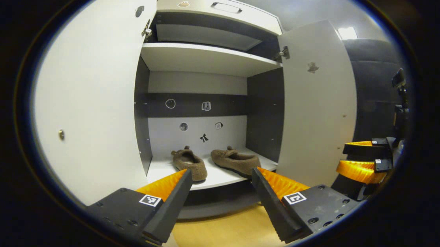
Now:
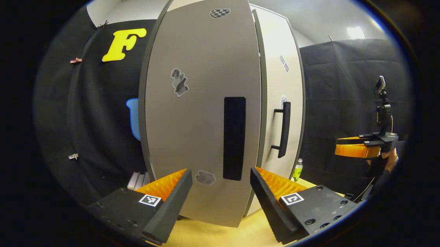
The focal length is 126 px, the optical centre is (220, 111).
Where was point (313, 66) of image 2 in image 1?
hidden
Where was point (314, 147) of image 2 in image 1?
hidden
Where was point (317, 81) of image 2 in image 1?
hidden
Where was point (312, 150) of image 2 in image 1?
hidden
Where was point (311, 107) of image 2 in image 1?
hidden
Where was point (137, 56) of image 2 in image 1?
hidden
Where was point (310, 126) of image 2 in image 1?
hidden
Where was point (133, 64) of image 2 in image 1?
hidden
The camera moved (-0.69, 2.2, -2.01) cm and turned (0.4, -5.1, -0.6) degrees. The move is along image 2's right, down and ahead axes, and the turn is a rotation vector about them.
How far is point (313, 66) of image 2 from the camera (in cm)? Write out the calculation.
Match in image 1: hidden, so can't triangulate
Estimated depth ≈ 95.9 cm
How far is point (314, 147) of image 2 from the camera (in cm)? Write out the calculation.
Match in image 1: hidden, so can't triangulate
Estimated depth ≈ 89.8 cm
